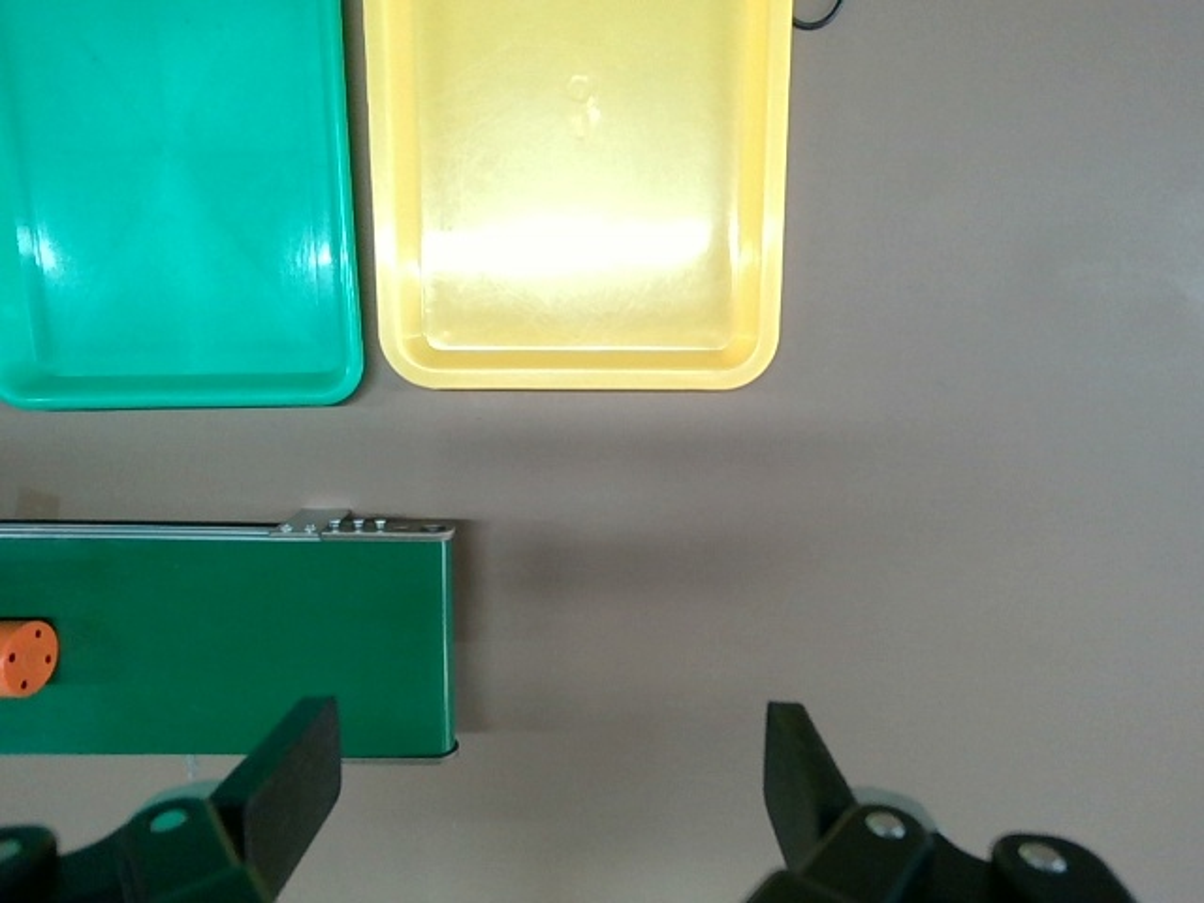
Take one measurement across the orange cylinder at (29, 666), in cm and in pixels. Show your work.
Real span ~ 4.7 cm
Opposite edges: (29, 621), (29, 695)
Apparent span = 695 - 621 = 74 px
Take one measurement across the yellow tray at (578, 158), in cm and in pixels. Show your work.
Real span ~ 26.5 cm
Opposite edges: (375, 194), (783, 194)
Apparent span = 783 - 375 = 408 px
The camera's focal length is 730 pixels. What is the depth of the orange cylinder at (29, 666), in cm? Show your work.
Distance from the camera = focal length * real span / apparent span = 730 * 4.7 / 74 = 46.4 cm
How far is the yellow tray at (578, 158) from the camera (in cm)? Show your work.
Distance from the camera = focal length * real span / apparent span = 730 * 26.5 / 408 = 47.4 cm
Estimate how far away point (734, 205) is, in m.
0.49
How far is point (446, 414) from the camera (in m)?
0.52
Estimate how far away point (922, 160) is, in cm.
49.3
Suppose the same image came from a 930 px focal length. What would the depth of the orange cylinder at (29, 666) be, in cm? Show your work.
Distance from the camera = focal length * real span / apparent span = 930 * 4.7 / 74 = 59.1 cm
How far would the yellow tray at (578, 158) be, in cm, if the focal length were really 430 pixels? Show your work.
Distance from the camera = focal length * real span / apparent span = 430 * 26.5 / 408 = 27.9 cm
